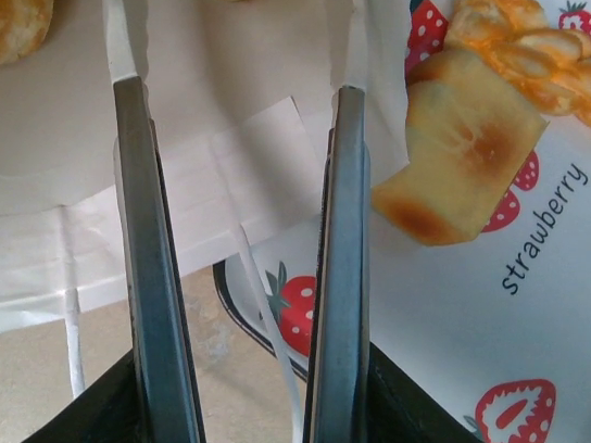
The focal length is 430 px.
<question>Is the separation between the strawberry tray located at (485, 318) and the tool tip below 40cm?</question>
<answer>Yes</answer>
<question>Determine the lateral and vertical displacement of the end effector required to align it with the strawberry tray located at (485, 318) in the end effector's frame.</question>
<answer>Right by 14.3cm; down by 10.2cm</answer>
